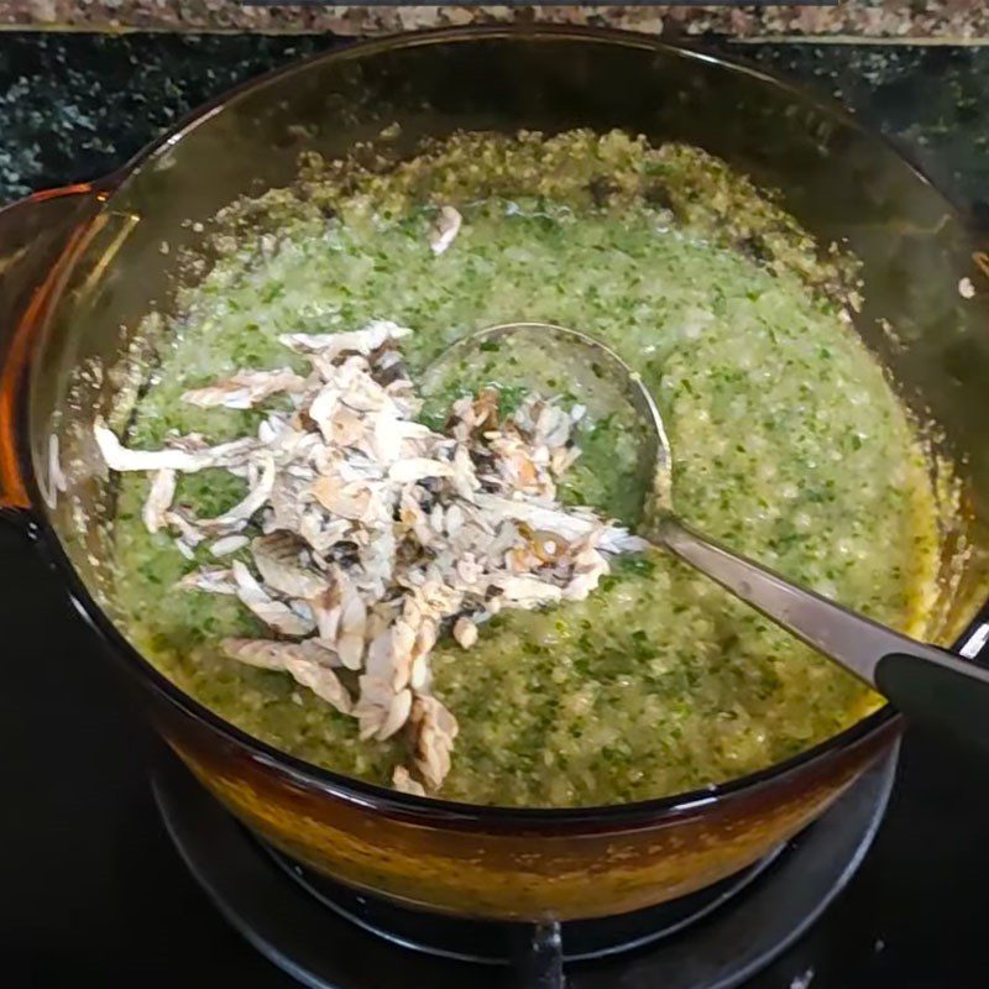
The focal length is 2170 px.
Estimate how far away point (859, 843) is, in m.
0.485
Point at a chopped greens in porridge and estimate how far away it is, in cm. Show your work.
Position in the image: (512, 483)
Opposite edges: (110, 465), (926, 477)
Size in pixels = sqrt((926 - 110)^2 + (477 - 465)^2) = 816 px
Actual size ≈ 19.0 cm
Distance = focal length * actual size / size in pixels = 2170 * 19.0 / 816 = 50.5 cm
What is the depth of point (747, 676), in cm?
47.4
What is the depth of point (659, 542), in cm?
49.4
